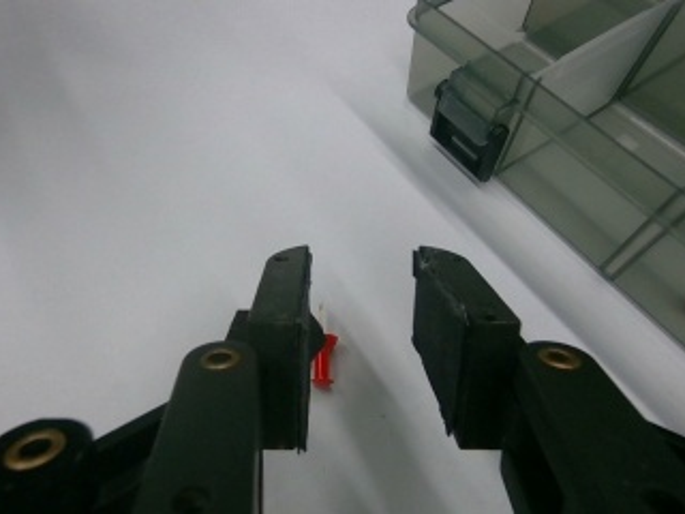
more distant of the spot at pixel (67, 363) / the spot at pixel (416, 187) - The spot at pixel (416, 187).
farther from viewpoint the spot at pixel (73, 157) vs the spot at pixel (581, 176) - The spot at pixel (73, 157).
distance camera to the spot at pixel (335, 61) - 8 inches.
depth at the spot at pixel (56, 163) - 7 inches.
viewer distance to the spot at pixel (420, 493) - 4 inches.
